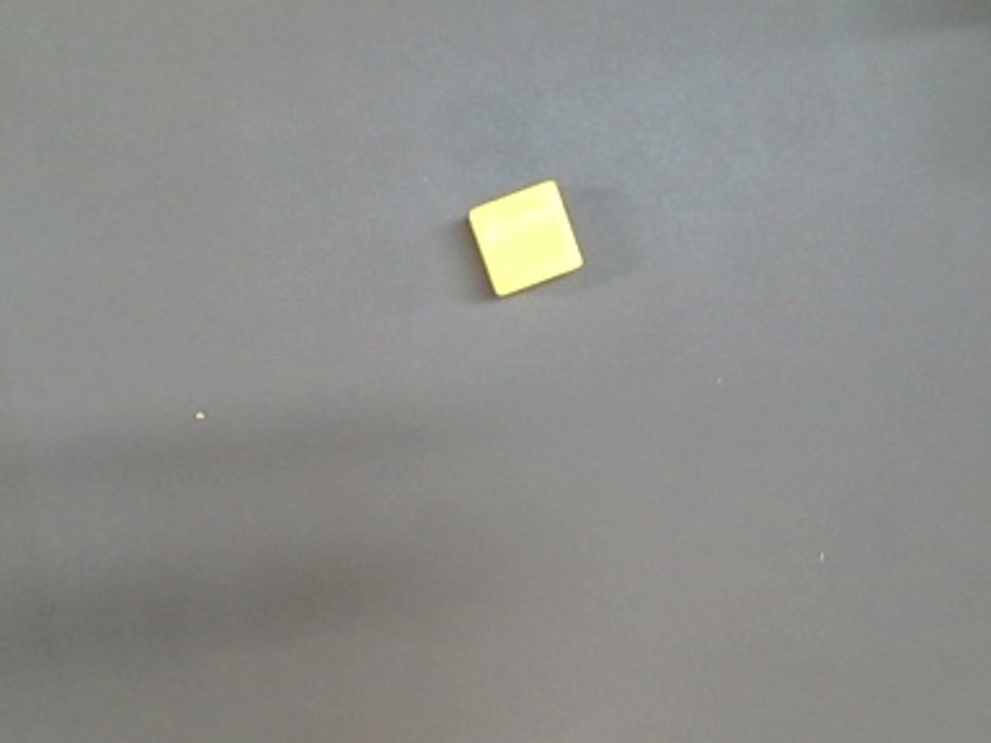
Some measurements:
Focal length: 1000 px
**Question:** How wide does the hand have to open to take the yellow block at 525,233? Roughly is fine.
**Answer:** approx. 5 centimeters

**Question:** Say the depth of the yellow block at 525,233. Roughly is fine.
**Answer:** approx. 55 centimeters

